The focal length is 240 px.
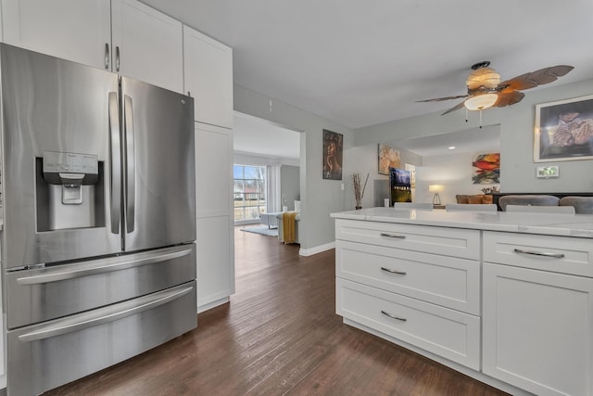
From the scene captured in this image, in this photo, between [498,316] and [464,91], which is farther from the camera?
[464,91]

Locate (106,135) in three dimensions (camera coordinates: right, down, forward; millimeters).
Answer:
(-1075, -351, 1379)

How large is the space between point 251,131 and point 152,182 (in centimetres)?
407

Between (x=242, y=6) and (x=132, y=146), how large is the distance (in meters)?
1.31

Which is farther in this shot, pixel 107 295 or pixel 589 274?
pixel 107 295

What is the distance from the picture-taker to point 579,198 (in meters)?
2.61

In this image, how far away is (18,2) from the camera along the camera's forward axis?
1290mm

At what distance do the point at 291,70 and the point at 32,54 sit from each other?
6.98 ft

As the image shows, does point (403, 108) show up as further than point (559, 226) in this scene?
Yes

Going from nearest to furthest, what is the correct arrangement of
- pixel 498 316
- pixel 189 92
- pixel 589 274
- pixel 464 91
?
pixel 589 274 → pixel 498 316 → pixel 189 92 → pixel 464 91

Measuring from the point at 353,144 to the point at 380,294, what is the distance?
4145mm

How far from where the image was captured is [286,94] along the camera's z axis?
3436 millimetres

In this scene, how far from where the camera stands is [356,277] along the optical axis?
1796 mm

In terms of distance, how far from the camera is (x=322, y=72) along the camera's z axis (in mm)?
2832

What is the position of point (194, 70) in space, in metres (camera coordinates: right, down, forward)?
(-0.86, -1.07, 2.05)

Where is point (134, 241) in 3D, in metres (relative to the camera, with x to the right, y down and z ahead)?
(-0.98, 0.26, 1.48)

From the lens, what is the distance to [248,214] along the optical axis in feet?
29.4

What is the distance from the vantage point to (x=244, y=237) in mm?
5973

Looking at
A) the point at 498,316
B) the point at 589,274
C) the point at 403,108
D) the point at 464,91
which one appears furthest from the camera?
the point at 403,108

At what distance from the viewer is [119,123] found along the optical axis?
4.64 feet

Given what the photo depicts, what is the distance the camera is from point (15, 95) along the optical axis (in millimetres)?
1134

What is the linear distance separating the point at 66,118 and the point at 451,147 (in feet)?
28.7

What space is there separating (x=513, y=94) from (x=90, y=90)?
3.59m
